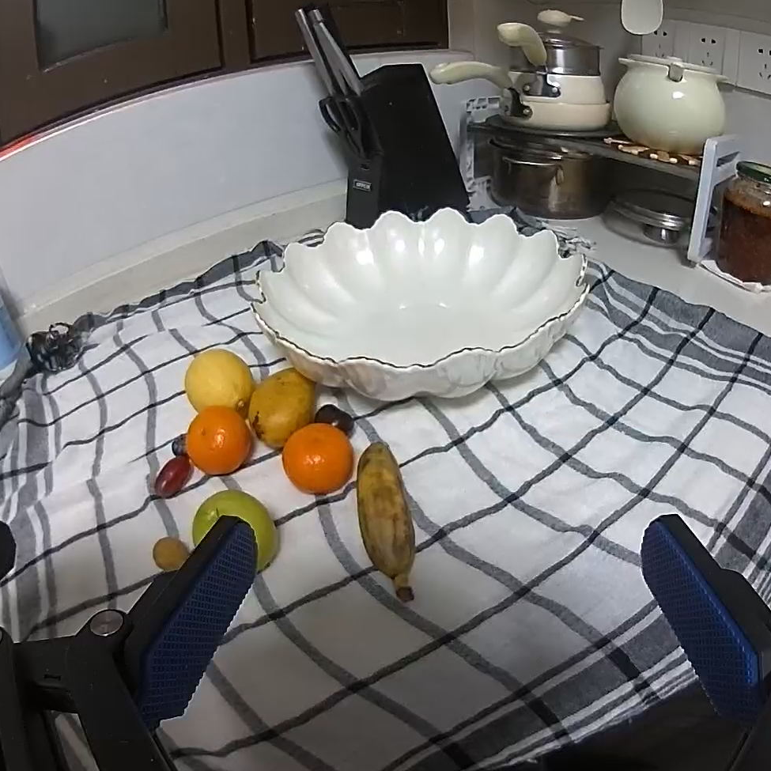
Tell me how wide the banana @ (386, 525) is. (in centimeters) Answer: Approximately 2.9 centimeters.
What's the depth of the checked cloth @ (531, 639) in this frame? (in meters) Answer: I'd say 0.229 meters.
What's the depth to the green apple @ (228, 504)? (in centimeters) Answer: It's roughly 24.1 centimeters from the lens.
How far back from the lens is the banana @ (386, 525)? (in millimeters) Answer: Roughly 256 millimeters.
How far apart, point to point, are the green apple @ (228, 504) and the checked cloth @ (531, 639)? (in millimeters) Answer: About 178 millimeters, straight-line.
